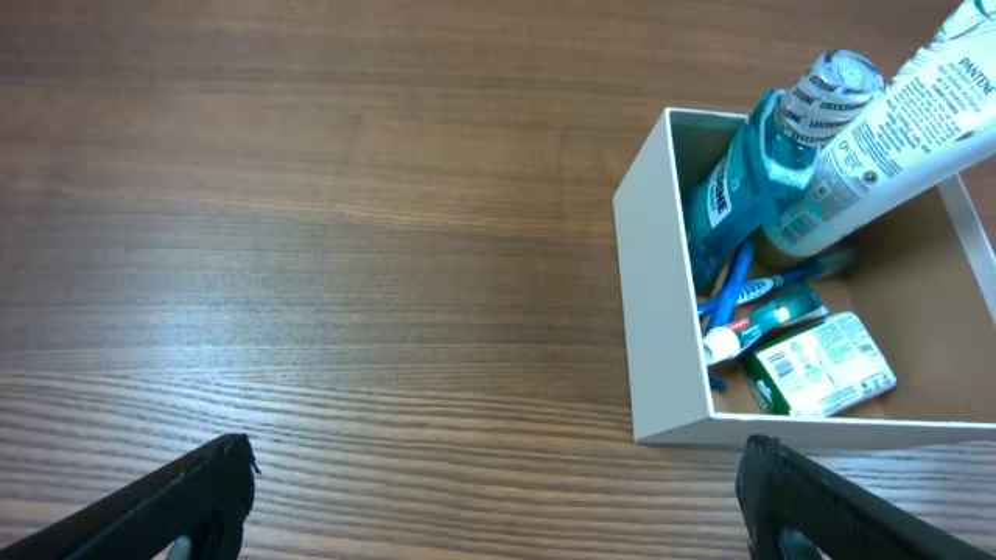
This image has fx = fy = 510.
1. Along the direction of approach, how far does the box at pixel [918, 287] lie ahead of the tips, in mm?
about 222 millimetres
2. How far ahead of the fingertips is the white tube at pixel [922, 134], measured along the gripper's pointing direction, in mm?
about 198 millimetres
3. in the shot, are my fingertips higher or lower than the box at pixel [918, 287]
lower
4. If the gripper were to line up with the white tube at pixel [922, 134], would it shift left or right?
right
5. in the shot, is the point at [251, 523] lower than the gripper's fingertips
yes
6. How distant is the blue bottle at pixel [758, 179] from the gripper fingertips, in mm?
about 234 millimetres
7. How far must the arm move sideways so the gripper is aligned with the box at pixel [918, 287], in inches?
10.8 inches to the right
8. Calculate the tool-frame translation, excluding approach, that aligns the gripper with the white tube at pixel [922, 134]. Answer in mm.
221 millimetres to the right; 26 millimetres up
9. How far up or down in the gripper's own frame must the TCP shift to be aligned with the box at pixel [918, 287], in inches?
2.9 inches down
